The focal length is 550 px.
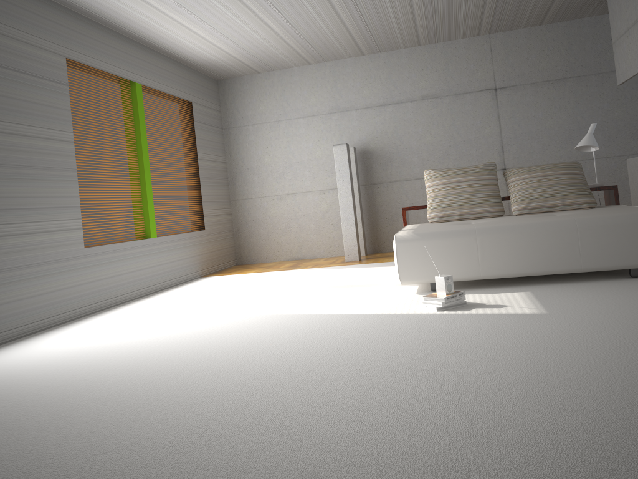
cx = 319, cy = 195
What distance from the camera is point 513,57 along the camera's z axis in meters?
8.25

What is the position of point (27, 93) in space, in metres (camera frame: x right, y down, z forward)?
(-2.64, -0.92, 4.99)

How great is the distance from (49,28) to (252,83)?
4124 millimetres

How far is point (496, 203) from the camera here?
226 inches

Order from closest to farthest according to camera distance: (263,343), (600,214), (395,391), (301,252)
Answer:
1. (395,391)
2. (263,343)
3. (600,214)
4. (301,252)

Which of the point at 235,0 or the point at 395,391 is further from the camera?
the point at 235,0

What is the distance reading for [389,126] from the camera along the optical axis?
28.5 feet

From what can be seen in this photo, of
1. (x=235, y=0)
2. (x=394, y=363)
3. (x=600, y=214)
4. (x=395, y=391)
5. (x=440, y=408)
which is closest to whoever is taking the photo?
(x=440, y=408)

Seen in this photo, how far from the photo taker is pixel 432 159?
853 cm

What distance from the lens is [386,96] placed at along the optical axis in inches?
342

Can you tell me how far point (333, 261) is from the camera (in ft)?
27.0

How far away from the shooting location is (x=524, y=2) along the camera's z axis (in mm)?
7067

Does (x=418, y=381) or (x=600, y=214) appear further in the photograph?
(x=600, y=214)

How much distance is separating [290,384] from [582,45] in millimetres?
7382

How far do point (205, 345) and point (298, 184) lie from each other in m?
5.56

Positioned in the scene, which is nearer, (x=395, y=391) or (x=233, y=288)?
(x=395, y=391)

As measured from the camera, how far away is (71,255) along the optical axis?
5321mm

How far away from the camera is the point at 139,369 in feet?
10.5

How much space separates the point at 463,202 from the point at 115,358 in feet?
12.3

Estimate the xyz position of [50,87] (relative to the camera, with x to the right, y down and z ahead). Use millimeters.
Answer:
(-2580, -1036, 5299)

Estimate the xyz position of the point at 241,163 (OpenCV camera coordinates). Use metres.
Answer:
(-1.30, -0.54, 9.25)

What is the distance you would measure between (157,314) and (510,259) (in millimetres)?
3153

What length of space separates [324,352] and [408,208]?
3.36 metres
